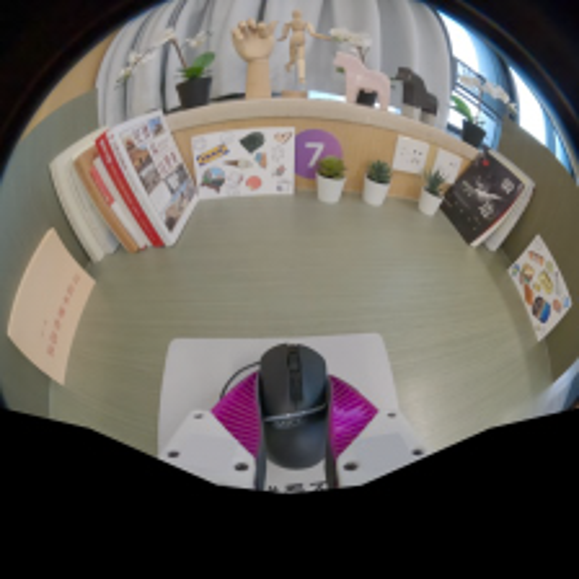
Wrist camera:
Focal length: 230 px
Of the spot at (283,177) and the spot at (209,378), the spot at (209,378) is lower.
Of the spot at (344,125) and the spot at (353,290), the spot at (353,290) is lower.
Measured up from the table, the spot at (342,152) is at 9.5 centimetres.
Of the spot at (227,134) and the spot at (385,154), the spot at (227,134) is higher.
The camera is 23.3 centimetres above the table.
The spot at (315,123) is 15.6 centimetres above the table.
